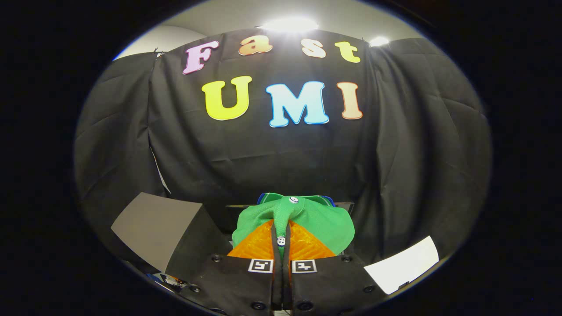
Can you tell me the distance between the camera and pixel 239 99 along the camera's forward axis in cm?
76.1

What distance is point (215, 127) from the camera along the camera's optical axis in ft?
2.606

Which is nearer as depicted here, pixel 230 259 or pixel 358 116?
pixel 230 259

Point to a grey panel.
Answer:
(153,226)

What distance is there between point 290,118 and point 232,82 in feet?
1.516

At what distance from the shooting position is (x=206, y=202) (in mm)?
947

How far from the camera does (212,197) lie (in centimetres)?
94.6

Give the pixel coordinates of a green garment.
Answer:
(323, 222)

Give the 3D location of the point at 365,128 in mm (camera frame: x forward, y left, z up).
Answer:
(866, -563, 285)

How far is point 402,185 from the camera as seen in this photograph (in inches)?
24.95

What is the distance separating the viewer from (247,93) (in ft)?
2.470

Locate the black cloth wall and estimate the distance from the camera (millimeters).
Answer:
(281, 149), 878 millimeters

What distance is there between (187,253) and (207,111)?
2.805ft

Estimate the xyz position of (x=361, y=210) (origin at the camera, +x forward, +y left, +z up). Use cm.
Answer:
(98.1, -61.9, -42.8)

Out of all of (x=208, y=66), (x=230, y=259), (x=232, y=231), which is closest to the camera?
(x=230, y=259)

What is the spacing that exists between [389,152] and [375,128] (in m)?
0.214

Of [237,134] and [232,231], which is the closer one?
[237,134]

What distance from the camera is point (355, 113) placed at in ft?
2.691

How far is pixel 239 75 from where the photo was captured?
698 millimetres

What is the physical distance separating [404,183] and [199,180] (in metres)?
1.332
